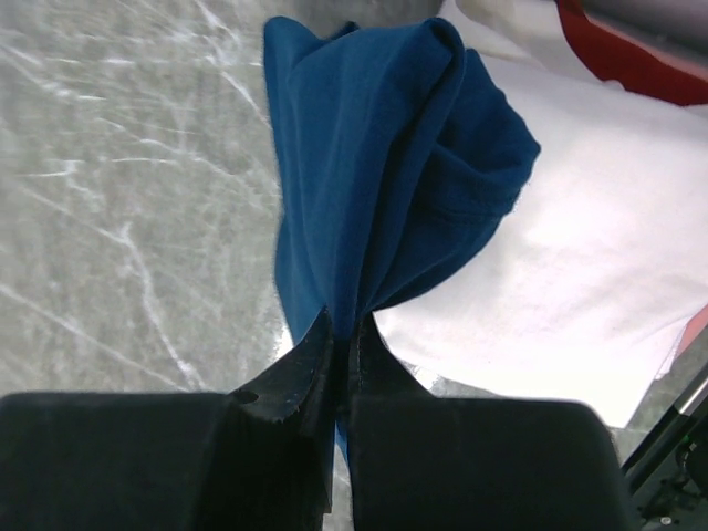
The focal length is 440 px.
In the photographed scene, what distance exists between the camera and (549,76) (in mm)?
233

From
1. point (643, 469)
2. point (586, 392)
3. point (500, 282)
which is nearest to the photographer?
point (500, 282)

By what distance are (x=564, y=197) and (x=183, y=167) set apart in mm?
283

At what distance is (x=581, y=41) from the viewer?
248mm

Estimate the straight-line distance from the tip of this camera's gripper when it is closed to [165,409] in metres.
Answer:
0.117

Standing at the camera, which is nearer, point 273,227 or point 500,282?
point 500,282

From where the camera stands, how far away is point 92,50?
0.322 m

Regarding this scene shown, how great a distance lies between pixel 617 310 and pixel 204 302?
1.084ft

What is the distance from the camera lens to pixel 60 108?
34.1cm

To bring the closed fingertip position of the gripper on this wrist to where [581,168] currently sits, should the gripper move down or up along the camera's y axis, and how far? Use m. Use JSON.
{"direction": "up", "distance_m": 0.072}

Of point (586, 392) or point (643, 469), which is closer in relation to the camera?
point (586, 392)

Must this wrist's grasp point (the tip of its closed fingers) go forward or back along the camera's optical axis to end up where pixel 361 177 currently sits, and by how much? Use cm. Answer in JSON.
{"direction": "back", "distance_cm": 3.7}

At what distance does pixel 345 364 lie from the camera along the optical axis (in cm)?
9.7

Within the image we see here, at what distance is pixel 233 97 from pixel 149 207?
12.0 cm

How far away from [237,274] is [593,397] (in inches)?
11.74

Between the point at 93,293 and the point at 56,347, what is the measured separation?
84 millimetres

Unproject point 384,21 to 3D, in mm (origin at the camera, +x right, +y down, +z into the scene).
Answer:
(15, -165, 295)

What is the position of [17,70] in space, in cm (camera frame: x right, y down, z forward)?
(-26.7, -14.9, 33.3)

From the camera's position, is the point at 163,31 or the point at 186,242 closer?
the point at 163,31

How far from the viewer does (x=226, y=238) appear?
0.369 metres

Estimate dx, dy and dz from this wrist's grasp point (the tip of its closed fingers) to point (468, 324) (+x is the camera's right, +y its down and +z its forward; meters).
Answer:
(0.079, 0.024, 0.153)

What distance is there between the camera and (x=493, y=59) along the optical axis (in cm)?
24.0

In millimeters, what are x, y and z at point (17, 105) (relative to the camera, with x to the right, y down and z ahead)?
(-276, -126, 343)

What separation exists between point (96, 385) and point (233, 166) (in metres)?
0.285

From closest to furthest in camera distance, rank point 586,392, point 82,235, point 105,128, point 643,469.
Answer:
point 586,392 → point 105,128 → point 82,235 → point 643,469

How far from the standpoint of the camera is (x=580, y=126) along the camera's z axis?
9.14 inches

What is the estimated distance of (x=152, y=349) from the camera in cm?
42.0
